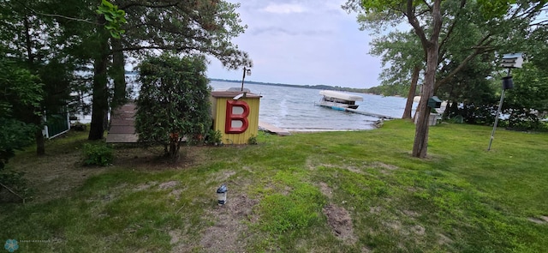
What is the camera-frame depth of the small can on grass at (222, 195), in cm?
310.4
